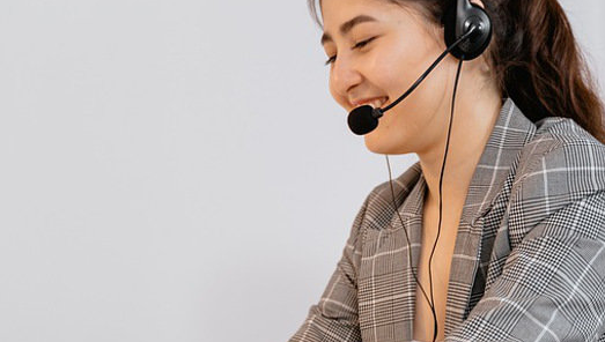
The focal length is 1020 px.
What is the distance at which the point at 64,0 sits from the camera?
1.64 meters

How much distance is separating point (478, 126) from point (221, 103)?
60 cm

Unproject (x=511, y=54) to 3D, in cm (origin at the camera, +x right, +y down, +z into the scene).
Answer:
(26, -14, 128)

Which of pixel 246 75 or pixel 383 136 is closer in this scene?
pixel 383 136

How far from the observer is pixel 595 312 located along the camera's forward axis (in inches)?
36.3

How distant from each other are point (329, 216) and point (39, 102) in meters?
0.53

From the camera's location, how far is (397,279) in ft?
3.92

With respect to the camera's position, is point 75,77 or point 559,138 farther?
point 75,77

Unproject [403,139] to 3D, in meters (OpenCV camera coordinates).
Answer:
(0.12, -0.04, 1.24)

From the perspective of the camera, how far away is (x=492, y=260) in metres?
1.04

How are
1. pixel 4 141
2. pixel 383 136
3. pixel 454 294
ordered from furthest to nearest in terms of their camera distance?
pixel 4 141
pixel 383 136
pixel 454 294

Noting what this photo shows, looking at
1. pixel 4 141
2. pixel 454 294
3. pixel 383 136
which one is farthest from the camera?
pixel 4 141

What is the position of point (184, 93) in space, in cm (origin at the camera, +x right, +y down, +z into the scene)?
(-20, -13, 170)

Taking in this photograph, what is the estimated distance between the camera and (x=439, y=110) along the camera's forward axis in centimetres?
123

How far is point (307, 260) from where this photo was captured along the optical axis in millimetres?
1762

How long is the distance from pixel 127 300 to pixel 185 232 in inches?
5.8

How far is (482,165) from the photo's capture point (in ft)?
3.74

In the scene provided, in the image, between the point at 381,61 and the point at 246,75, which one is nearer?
the point at 381,61

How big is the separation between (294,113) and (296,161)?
0.08 meters

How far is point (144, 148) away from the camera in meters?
1.66

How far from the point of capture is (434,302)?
1177 mm

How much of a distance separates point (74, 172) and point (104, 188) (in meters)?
0.05

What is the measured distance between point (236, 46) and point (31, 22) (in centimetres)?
35
